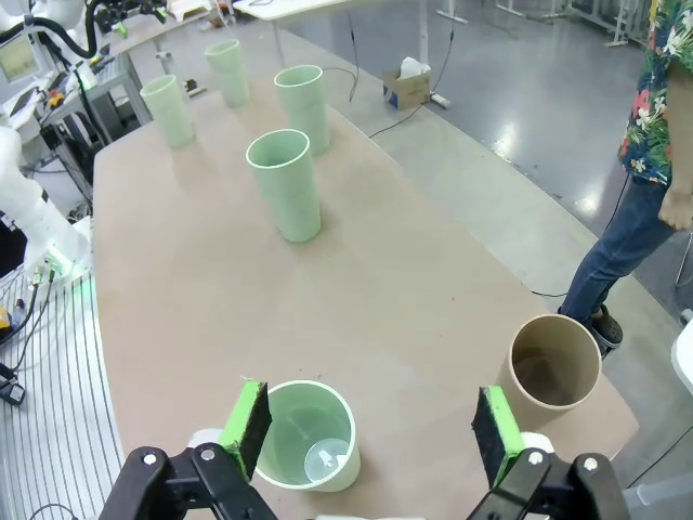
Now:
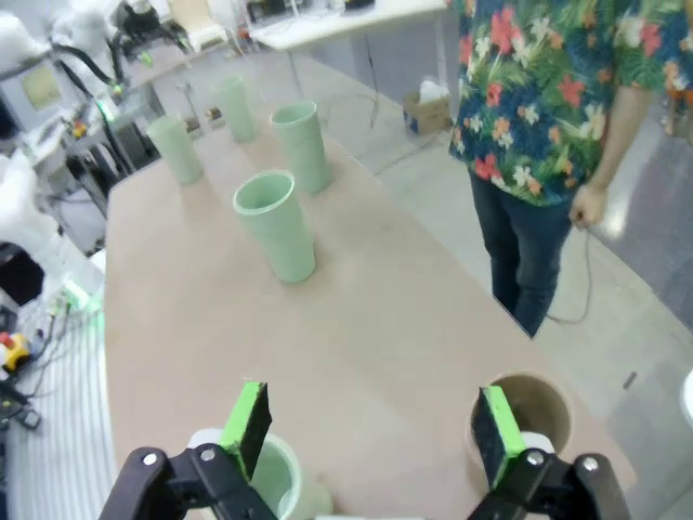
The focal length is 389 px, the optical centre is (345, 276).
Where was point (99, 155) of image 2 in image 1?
[73, 125]
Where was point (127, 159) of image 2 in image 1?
[103, 129]
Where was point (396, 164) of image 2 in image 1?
[376, 137]
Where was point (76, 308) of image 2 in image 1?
[60, 275]
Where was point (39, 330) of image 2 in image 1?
[20, 301]
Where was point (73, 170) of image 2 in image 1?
[47, 140]
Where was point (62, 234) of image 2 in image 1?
[46, 199]
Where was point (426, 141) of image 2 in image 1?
[405, 116]
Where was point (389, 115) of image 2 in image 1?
[368, 90]
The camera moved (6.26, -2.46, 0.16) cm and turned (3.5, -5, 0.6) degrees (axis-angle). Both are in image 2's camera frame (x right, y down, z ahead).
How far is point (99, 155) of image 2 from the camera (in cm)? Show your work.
In image 1: (73, 125)
Lens distortion: too large to triangulate
Depth by eye ≈ 204.3 cm
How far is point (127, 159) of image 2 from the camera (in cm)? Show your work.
In image 1: (103, 129)
Lens distortion: too large to triangulate
Depth by eye ≈ 202.0 cm
